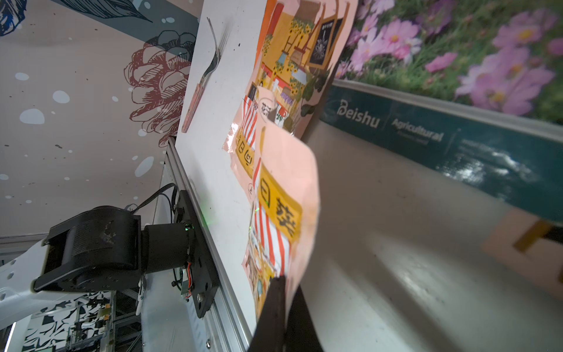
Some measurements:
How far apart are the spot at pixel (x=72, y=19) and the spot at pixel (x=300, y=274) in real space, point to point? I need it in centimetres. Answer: 55.8 centimetres
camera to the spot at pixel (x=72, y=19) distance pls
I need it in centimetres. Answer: 35.3 centimetres
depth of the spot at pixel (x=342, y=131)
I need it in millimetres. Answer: 129 millimetres
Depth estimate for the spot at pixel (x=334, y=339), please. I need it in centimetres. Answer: 12.4 centimetres
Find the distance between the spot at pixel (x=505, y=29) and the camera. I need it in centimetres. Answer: 7.3 centimetres
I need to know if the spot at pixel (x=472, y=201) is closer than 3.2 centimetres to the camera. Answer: no
